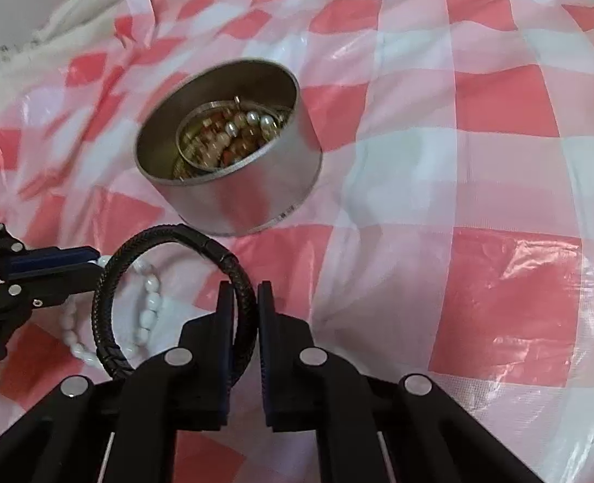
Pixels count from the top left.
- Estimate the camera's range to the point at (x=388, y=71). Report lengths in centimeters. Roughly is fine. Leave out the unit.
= 19
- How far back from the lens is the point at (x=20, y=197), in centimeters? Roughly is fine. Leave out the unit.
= 25
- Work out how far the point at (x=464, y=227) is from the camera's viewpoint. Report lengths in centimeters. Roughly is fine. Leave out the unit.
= 13
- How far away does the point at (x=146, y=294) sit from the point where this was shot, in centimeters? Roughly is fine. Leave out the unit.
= 17
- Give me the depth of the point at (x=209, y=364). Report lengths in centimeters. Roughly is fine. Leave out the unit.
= 8
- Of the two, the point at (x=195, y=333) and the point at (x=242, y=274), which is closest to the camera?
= point at (x=195, y=333)
